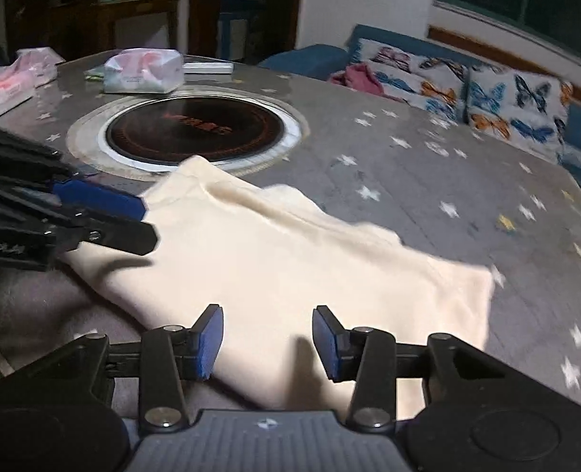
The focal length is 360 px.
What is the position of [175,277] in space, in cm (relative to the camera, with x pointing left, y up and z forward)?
(6.6, -2.5, 19.7)

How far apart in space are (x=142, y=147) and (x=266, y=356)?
1.000ft

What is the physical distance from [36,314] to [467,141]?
0.608 metres

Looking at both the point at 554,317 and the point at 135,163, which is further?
the point at 135,163

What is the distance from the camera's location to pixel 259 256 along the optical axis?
8.89 inches

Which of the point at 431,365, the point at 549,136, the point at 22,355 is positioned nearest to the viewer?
the point at 431,365

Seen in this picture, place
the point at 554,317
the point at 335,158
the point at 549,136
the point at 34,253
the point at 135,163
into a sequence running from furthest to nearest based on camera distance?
the point at 549,136 > the point at 335,158 > the point at 135,163 > the point at 554,317 > the point at 34,253

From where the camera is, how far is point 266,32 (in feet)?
11.304

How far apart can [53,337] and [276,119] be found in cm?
39.7

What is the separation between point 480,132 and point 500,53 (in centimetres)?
182.4

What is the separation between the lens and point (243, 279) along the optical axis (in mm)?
207

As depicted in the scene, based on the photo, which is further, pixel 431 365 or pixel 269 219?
pixel 269 219

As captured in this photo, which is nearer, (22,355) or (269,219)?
(22,355)

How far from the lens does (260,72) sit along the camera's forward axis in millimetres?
668

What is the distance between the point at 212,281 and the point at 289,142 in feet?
0.849

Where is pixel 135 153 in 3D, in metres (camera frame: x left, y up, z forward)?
(0.172, 0.091, 0.359)

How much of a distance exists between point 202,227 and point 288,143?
8.30 inches

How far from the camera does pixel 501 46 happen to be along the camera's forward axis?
1.859m

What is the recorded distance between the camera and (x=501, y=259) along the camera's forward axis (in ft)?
0.934

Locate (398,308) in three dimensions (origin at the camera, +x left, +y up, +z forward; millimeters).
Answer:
(-64, -43, 201)

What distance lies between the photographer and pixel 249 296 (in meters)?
0.197

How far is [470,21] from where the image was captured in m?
1.874

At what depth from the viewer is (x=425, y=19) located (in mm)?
1674
